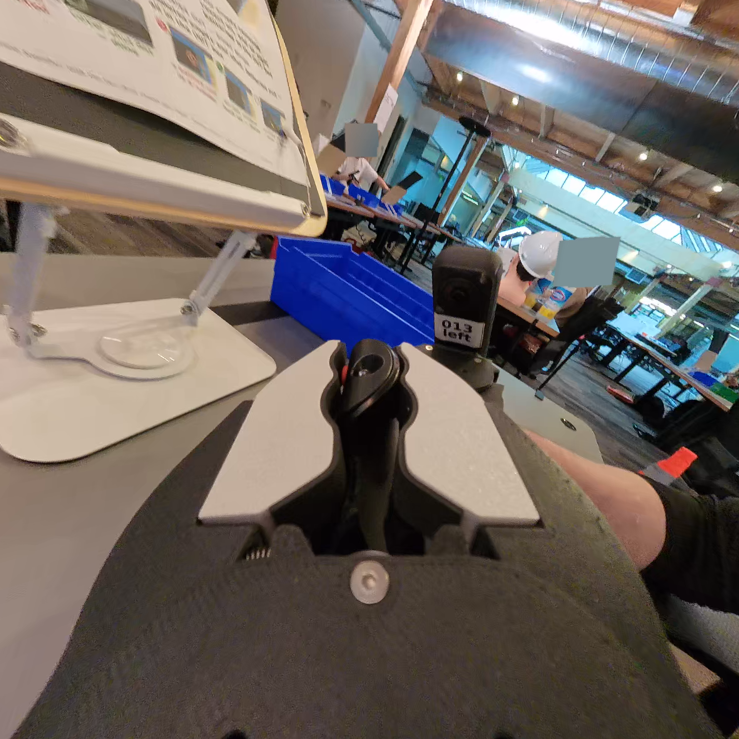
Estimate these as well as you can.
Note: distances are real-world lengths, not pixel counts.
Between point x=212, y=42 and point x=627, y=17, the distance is 410.4 cm.
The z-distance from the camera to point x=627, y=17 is 251.2 cm.
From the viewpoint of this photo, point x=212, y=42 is 23.2 cm away.
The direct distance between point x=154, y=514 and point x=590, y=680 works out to 7.6 cm.
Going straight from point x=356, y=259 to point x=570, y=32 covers 386.6 cm.
